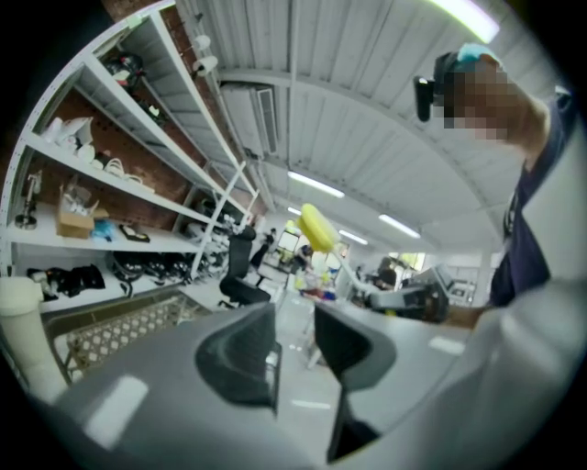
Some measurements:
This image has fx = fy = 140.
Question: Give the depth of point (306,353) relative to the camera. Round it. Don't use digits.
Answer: One hundred forty-two centimetres.

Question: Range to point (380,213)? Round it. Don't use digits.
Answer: Two hundred eighty centimetres.

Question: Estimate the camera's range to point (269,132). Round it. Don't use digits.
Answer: One hundred eighty-five centimetres.

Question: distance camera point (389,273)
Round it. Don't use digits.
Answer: Two hundred four centimetres.

